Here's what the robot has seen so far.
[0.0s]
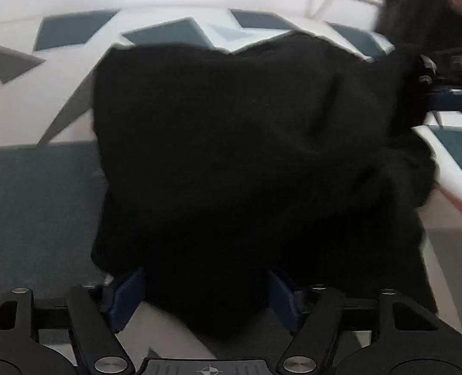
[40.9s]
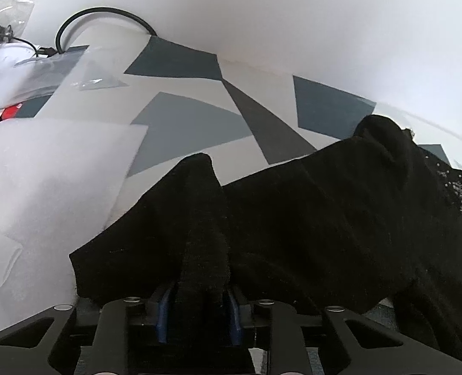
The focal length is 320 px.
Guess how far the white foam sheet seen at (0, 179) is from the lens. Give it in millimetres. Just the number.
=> 208
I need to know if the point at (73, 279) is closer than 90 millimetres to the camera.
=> No.
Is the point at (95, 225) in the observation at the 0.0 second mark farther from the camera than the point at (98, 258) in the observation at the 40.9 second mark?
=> Yes.
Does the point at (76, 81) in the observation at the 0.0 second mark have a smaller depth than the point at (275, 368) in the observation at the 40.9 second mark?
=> No.
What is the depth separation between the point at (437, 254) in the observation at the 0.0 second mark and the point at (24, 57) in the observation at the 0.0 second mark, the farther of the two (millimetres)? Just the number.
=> 59
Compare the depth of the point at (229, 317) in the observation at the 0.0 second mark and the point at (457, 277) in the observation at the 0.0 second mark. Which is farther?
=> point at (457, 277) in the observation at the 0.0 second mark
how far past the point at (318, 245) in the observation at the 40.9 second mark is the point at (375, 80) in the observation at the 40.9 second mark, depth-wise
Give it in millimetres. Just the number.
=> 178
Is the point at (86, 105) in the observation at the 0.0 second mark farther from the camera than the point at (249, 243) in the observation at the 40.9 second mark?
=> Yes.
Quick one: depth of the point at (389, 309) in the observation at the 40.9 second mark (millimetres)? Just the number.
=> 183
